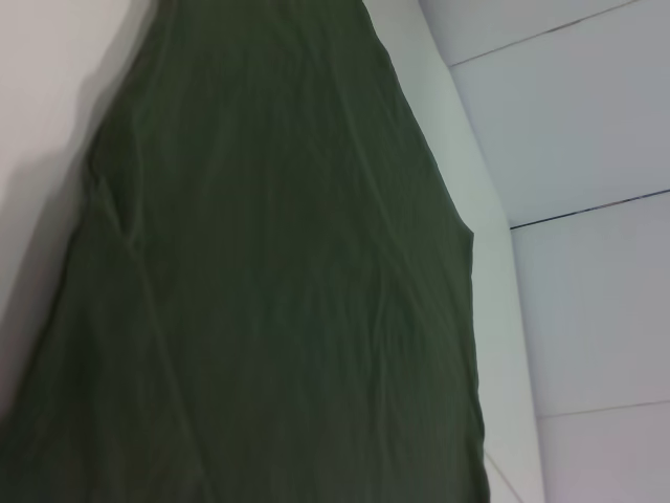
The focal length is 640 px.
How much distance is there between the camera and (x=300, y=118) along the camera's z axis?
40.1 cm

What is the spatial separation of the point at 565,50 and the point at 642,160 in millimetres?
236

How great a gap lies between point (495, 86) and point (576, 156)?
0.603 ft

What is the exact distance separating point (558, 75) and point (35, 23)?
2.700 feet

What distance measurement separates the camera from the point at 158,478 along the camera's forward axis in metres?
0.21

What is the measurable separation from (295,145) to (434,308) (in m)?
0.24

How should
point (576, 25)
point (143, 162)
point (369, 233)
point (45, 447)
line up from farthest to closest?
point (576, 25), point (369, 233), point (143, 162), point (45, 447)

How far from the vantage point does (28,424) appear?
17.4 cm

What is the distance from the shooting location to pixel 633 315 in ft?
3.11

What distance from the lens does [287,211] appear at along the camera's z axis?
1.164 ft

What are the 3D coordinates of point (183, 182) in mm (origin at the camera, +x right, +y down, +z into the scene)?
(-61, -30, 270)

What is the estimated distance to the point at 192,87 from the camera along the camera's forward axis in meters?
0.29

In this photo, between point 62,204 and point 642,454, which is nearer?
point 62,204

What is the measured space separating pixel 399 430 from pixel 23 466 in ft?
0.96

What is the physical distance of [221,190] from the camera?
296 mm

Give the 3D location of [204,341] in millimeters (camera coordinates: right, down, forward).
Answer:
(-50, 35, 258)

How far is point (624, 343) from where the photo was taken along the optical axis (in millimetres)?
936

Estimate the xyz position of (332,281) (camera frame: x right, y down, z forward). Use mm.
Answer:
(3, 16, 387)

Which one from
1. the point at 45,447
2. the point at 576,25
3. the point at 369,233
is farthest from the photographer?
the point at 576,25

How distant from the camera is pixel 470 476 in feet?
1.79

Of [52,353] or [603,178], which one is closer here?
[52,353]

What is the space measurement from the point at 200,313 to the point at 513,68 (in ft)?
2.53

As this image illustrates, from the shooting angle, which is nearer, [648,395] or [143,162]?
[143,162]
